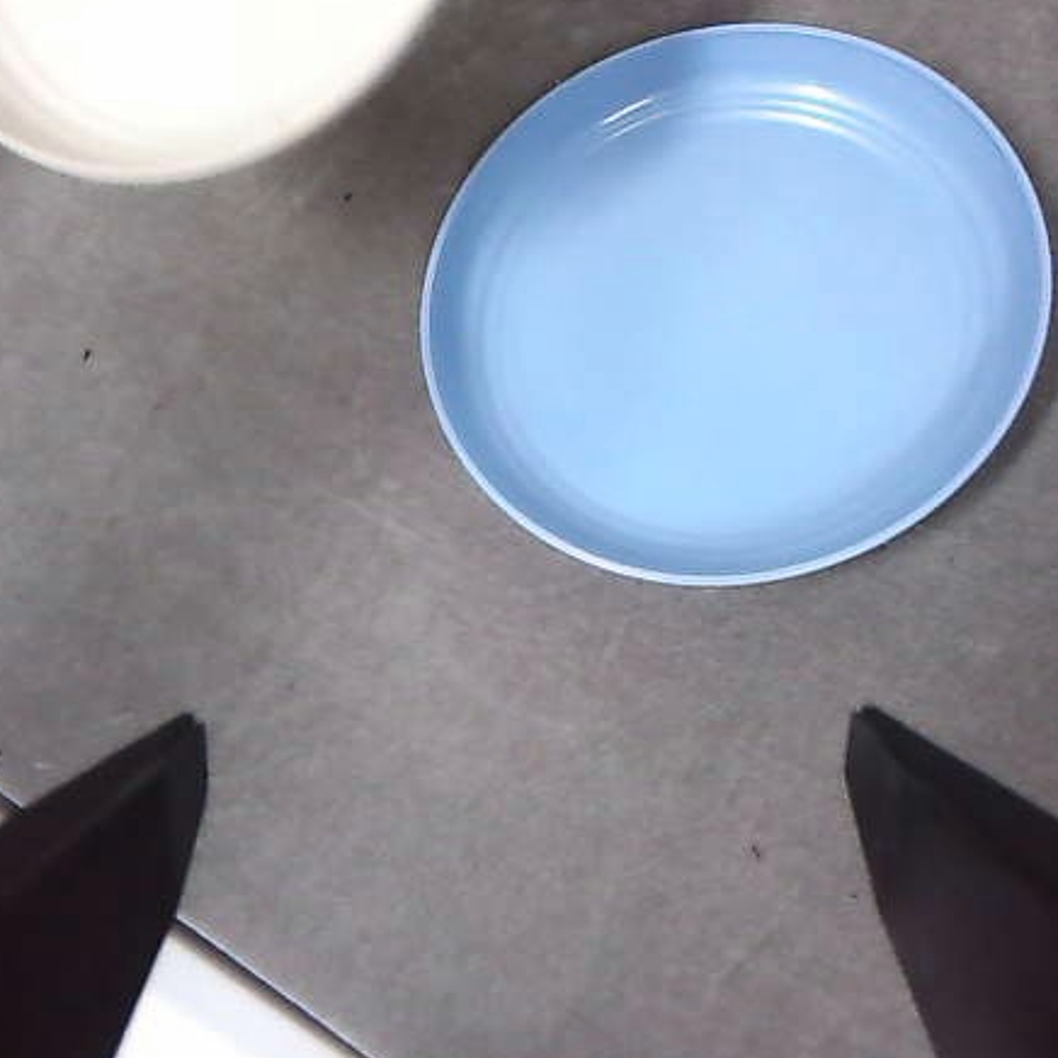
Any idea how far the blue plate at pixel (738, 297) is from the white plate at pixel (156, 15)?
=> 225 millimeters.
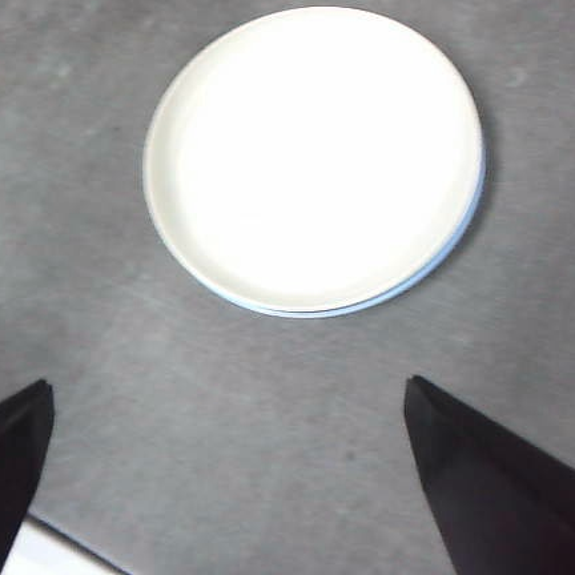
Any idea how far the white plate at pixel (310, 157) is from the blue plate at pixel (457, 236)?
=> 109 millimeters.
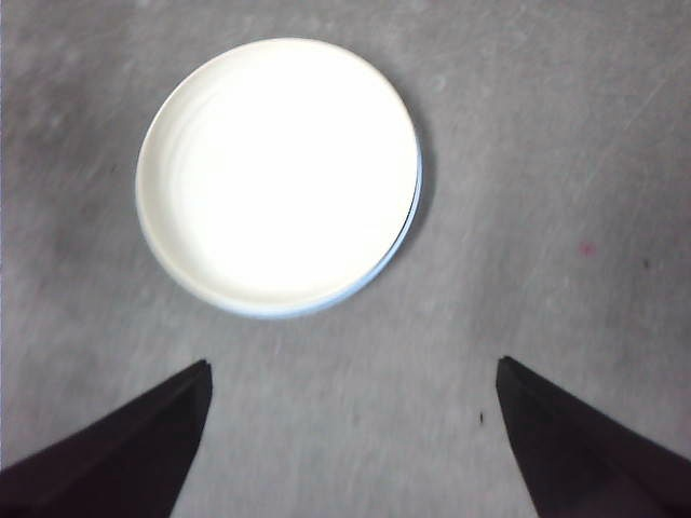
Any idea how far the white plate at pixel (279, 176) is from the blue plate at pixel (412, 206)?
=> 112 millimeters.
